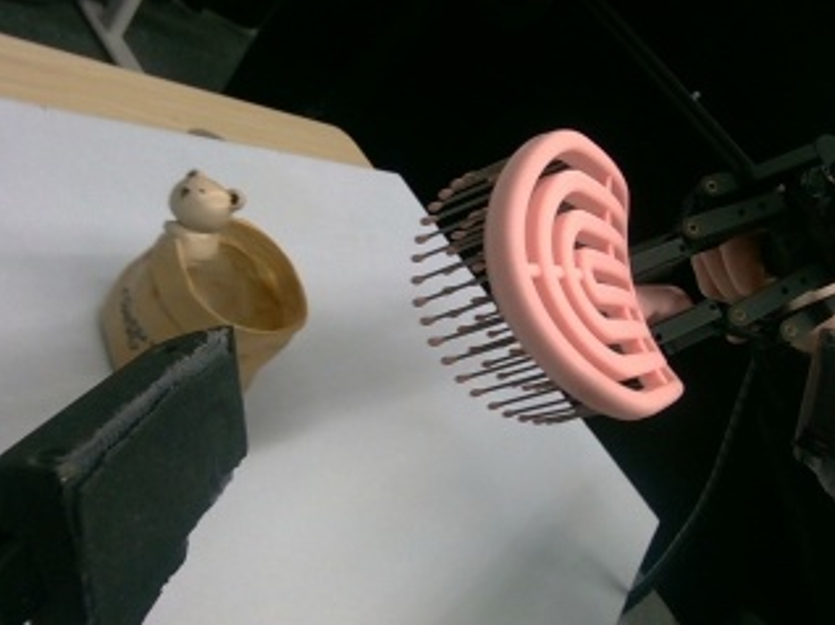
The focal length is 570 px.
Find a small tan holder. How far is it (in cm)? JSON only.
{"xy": [214, 277], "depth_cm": 31.4}
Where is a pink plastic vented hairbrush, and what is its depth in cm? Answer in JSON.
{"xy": [565, 358], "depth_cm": 11.9}
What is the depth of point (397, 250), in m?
0.577
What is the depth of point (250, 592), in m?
0.261
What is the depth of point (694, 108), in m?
1.189
